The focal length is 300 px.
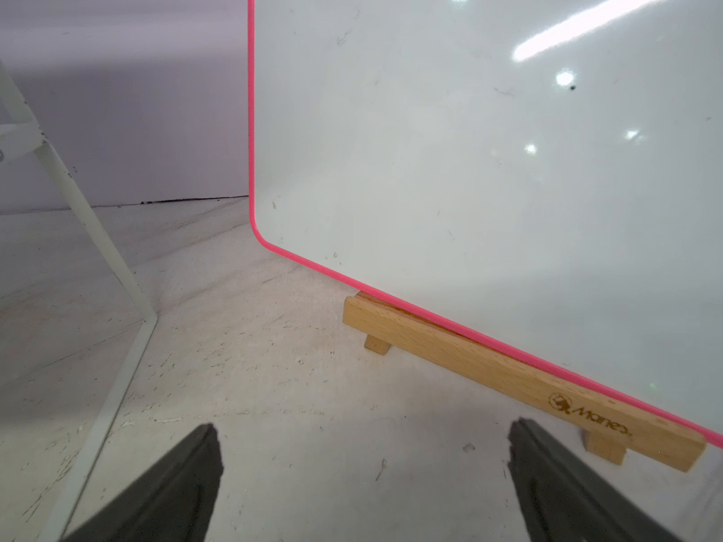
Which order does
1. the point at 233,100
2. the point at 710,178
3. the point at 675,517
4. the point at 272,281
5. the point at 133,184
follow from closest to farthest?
the point at 710,178 → the point at 675,517 → the point at 272,281 → the point at 233,100 → the point at 133,184

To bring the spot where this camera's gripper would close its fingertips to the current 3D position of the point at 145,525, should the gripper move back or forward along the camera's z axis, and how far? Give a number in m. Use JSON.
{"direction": "back", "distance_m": 0.026}

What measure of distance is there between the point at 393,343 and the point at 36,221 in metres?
0.524

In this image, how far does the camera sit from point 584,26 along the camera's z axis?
0.128 m

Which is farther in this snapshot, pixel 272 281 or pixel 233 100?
pixel 233 100

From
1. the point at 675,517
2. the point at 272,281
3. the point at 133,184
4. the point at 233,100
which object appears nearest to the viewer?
the point at 675,517

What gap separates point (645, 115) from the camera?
126 millimetres

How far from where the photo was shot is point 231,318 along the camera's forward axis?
0.919 feet

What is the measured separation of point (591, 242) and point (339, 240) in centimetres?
15.4

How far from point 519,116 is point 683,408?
15.1cm

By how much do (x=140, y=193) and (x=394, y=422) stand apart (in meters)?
0.453

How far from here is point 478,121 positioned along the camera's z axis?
6.27 inches

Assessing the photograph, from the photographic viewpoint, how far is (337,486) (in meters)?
0.182

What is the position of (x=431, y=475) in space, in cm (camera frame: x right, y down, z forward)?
(4.2, 11.5, 18.5)

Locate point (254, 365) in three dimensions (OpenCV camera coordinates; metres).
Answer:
(-0.085, 0.070, 0.243)

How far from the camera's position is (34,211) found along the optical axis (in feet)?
1.441

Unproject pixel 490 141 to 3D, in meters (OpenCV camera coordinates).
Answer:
(0.068, -0.064, 0.159)

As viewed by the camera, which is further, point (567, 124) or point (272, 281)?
point (272, 281)

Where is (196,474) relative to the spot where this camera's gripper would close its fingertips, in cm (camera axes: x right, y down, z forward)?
(-4.8, 0.5, -0.9)

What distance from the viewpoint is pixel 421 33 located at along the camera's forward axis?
0.535ft

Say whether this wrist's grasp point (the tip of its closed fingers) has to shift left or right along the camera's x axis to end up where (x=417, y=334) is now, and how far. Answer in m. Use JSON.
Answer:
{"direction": "right", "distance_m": 0.034}

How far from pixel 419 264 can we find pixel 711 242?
0.130m

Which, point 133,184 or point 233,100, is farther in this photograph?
point 133,184

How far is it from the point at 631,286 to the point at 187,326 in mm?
315

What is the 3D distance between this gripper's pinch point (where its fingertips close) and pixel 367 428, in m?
0.120

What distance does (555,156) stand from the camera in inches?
5.73

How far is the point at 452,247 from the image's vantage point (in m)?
0.184
